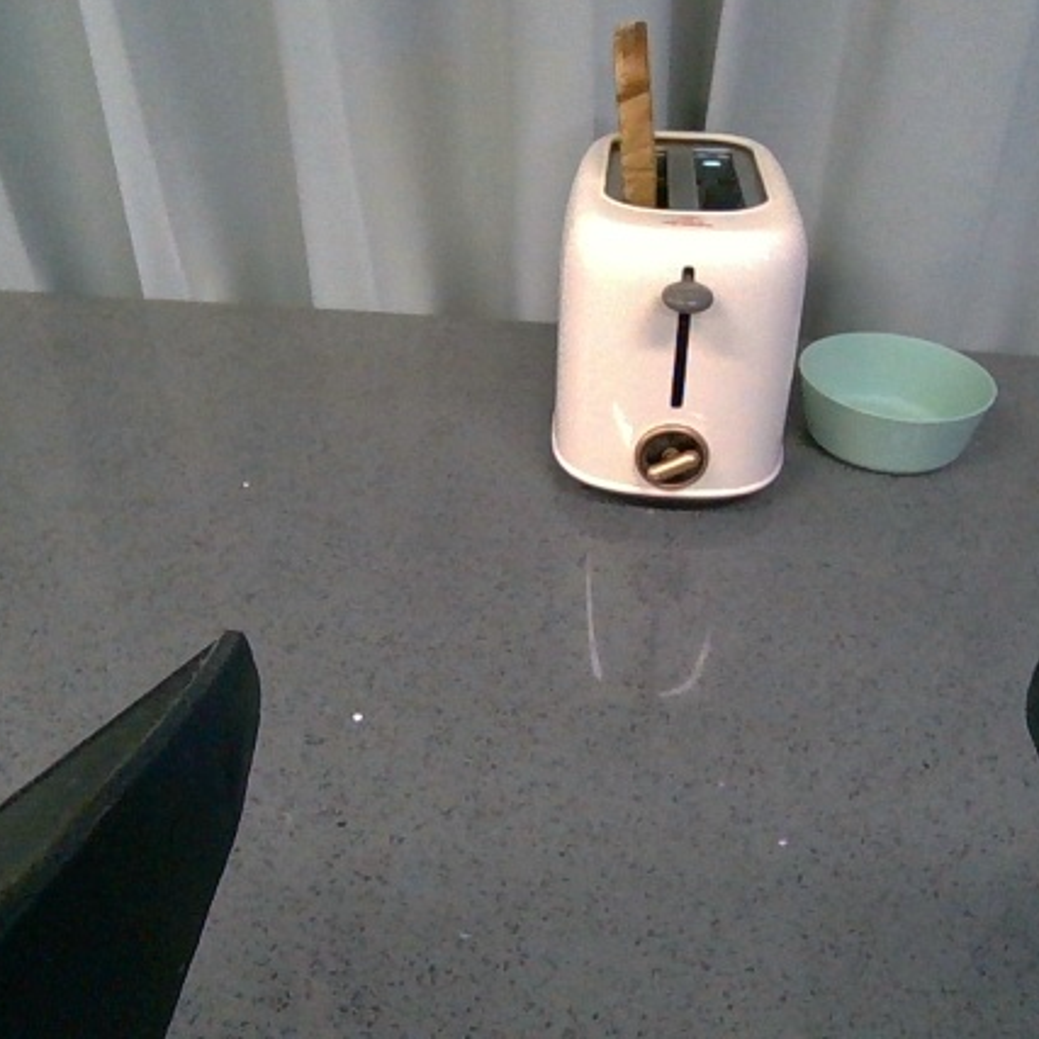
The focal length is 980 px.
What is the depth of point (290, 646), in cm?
45.8
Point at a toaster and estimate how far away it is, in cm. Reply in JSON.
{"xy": [682, 290], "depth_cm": 46.1}
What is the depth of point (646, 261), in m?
0.48
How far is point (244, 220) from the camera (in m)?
0.78
